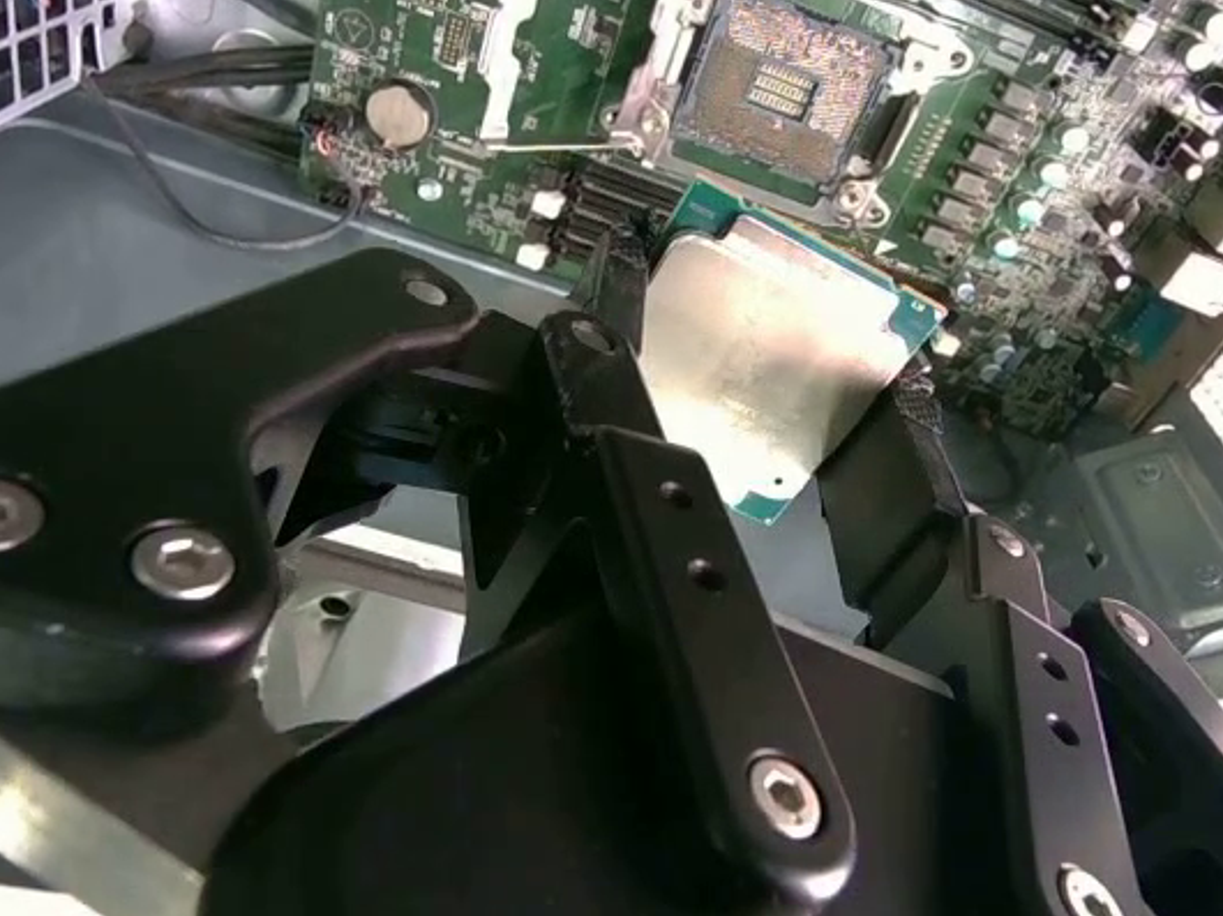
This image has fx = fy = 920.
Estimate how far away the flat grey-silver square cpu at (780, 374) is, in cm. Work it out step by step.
True size ≈ 4.0 cm
Edges: (644, 297), (858, 419)
Size in pixels = sqrt((858 - 644)^2 + (419 - 297)^2) = 246 px
Depth = focal length * true size / size in pixels = 920 * 4.0 / 246 = 15.0 cm
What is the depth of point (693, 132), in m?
0.296
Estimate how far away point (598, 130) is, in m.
0.300
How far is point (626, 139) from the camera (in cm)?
29.6
